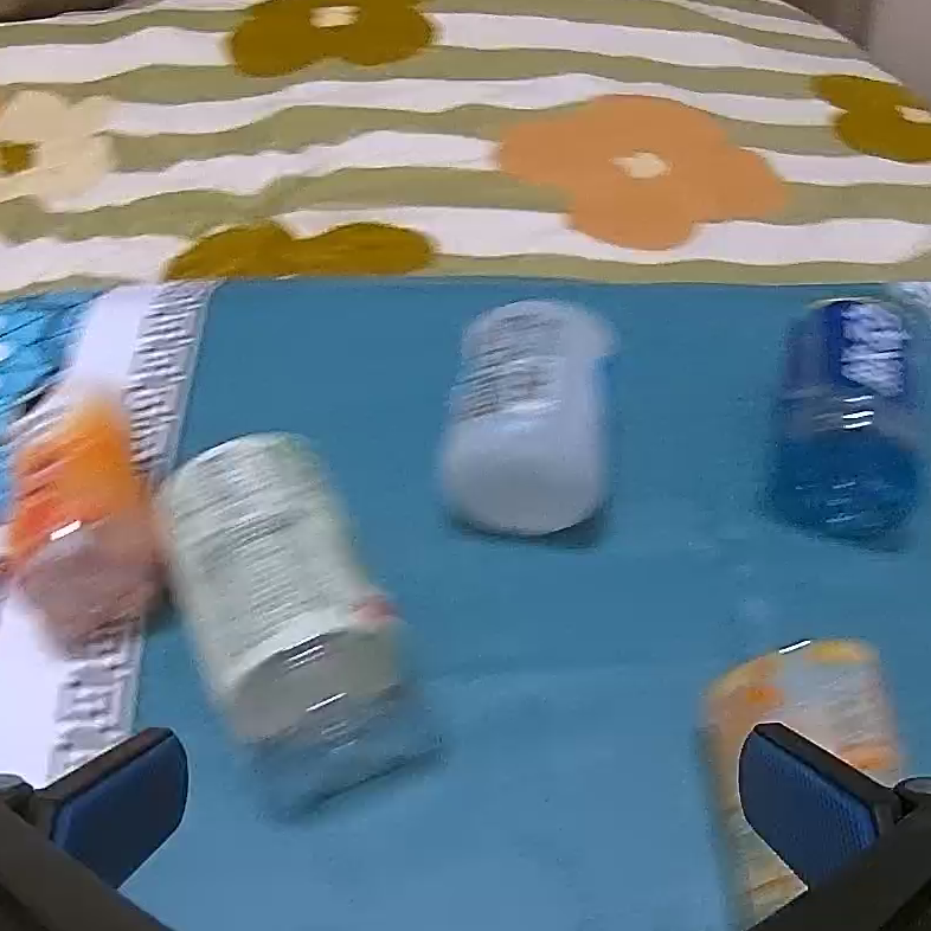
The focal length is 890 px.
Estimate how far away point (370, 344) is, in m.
0.399
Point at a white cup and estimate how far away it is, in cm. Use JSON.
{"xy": [530, 424], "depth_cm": 29.8}
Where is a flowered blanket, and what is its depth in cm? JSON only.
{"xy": [601, 152], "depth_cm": 82.1}
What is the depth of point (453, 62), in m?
0.906
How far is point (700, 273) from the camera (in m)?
0.723
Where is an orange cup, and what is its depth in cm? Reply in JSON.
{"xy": [79, 513], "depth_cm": 27.4}
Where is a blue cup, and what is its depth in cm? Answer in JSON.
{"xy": [849, 418], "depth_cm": 30.1}
